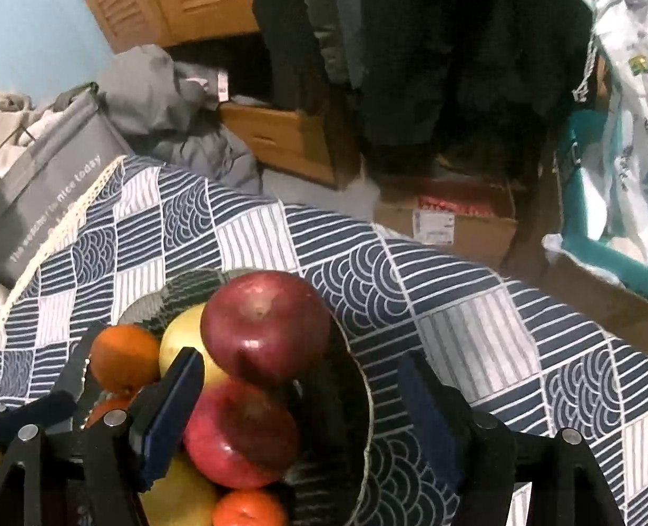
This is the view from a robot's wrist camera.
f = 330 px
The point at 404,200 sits 63.2 cm from the camera.
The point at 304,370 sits 16.6 cm from the camera.
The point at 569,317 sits 19.1 cm from the camera.
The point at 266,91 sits 74.4 cm from the camera.
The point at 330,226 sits 28.0 cm from the camera.
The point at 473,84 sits 37.1 cm from the camera.
